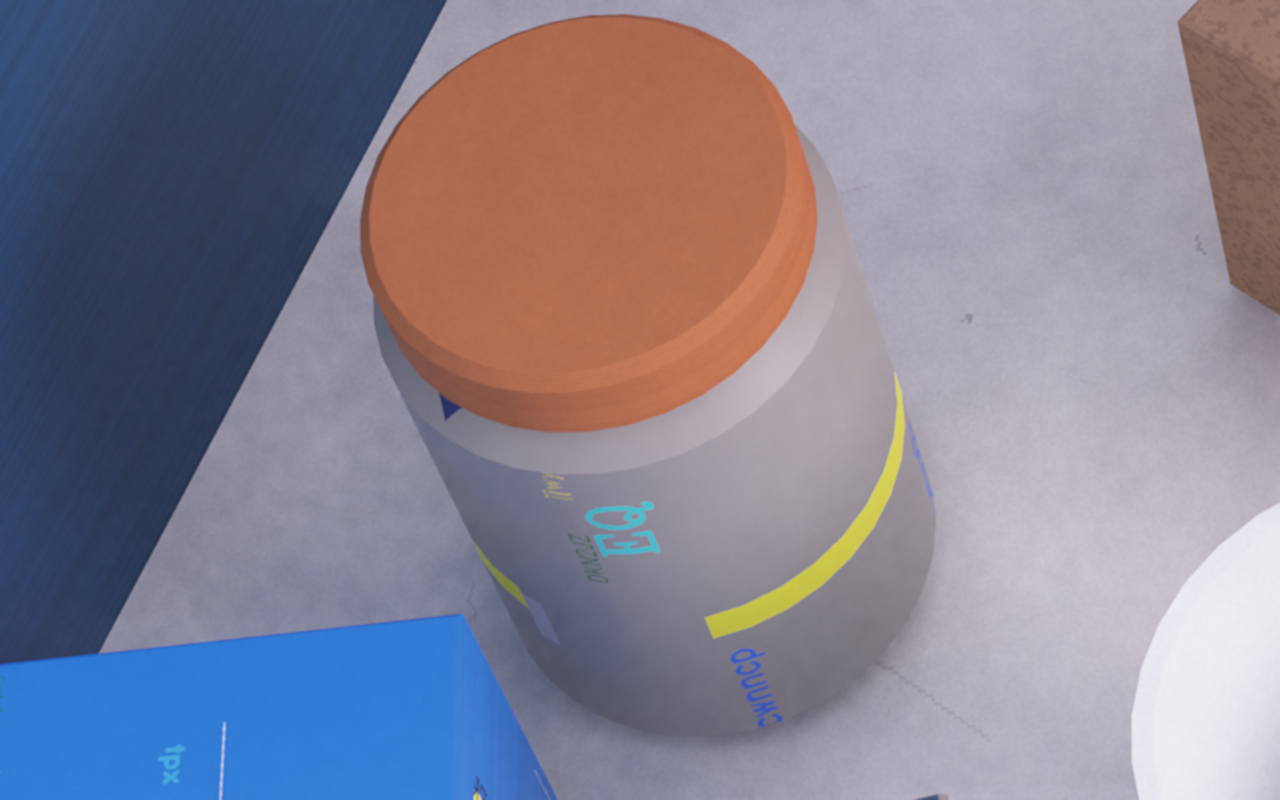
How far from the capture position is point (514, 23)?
831 mm

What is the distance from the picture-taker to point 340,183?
817mm

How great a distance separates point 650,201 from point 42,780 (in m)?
0.127

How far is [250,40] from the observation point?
0.774m

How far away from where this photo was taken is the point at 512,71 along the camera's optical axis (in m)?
0.687

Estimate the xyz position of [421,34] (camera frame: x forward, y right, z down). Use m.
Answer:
(0.831, -0.039, -0.066)

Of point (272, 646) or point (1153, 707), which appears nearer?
point (1153, 707)

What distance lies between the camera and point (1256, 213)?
739 millimetres

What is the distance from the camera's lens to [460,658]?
0.687 m

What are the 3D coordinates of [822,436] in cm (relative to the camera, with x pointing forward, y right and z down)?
(68.8, 2.7, 0.5)

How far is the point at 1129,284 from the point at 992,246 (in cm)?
2.5

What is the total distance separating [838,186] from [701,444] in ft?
0.451

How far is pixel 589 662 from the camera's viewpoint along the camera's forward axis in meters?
0.726

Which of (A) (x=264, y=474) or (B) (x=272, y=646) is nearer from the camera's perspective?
(B) (x=272, y=646)

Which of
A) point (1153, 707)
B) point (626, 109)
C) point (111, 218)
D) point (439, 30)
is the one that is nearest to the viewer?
point (1153, 707)

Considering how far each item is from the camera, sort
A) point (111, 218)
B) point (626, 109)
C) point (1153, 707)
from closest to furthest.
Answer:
point (1153, 707) → point (626, 109) → point (111, 218)

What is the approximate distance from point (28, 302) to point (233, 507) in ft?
0.240

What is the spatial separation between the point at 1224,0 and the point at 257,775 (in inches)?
7.42

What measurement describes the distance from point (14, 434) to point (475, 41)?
13.7 cm

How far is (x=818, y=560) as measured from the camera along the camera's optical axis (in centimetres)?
70.8

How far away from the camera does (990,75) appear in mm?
802

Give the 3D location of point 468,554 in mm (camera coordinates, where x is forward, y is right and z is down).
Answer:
(773, -29, 26)
